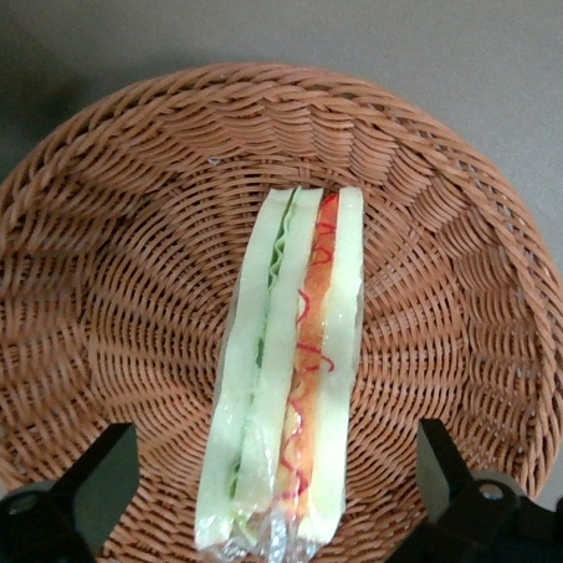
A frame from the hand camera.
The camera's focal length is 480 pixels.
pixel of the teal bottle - not visible
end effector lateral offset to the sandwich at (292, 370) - 0.7 cm to the left
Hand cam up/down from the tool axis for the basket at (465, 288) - up
